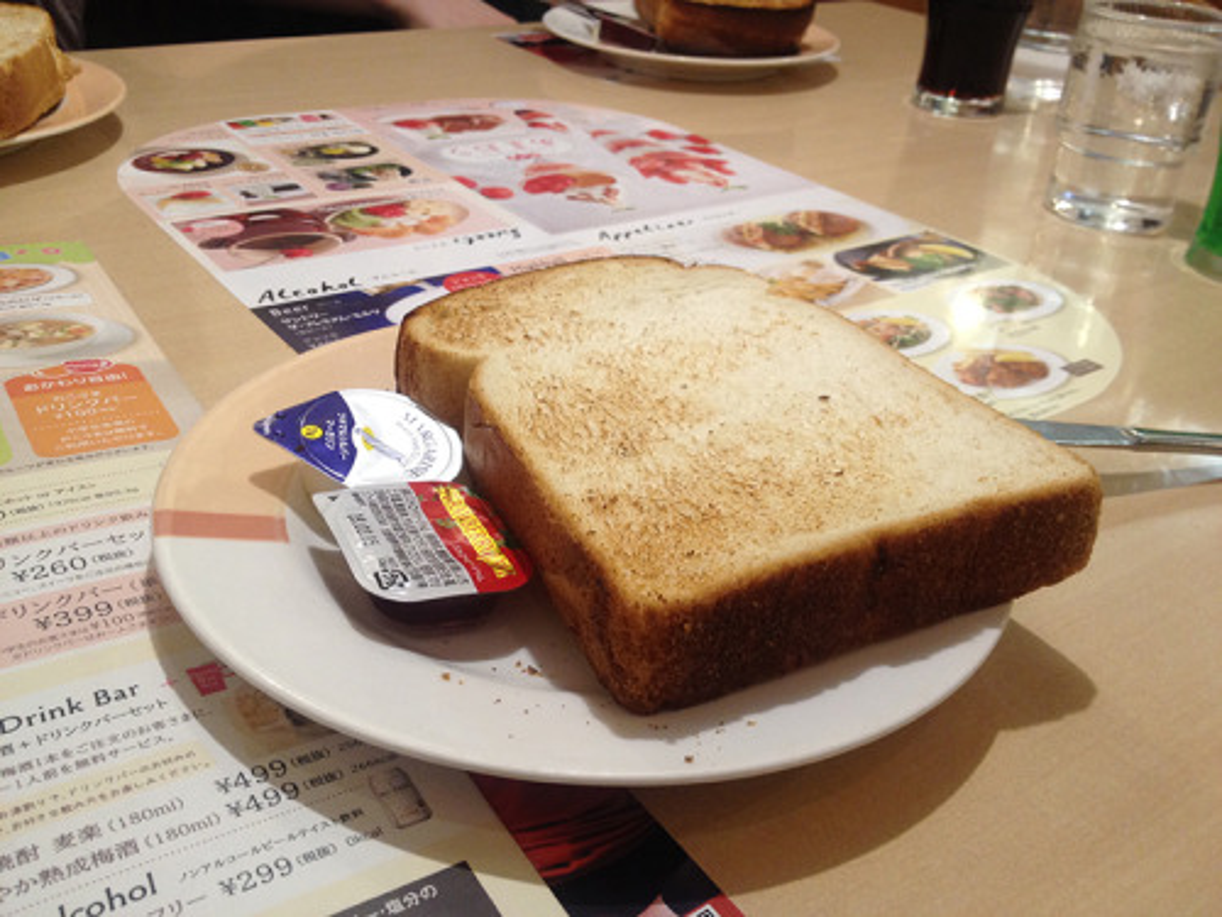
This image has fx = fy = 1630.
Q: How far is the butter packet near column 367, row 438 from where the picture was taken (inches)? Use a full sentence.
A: The butter packet near column 367, row 438 is at a depth of 14.0 in.
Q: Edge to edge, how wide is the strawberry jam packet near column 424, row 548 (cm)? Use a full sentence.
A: Edge to edge, the strawberry jam packet near column 424, row 548 spans 2.9 cm.
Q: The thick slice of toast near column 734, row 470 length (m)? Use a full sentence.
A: Lengthwise, the thick slice of toast near column 734, row 470 comes in at around 0.146 m.
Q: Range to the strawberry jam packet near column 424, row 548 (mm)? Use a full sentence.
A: Measured from the camera, the strawberry jam packet near column 424, row 548 is 326 mm away.
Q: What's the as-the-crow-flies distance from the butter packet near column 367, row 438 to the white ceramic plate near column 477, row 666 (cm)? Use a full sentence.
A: Between the butter packet near column 367, row 438 and the white ceramic plate near column 477, row 666, the distance is 6.5 cm.
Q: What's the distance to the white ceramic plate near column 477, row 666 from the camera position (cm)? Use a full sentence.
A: From the lens, the white ceramic plate near column 477, row 666 is about 31.8 cm away.
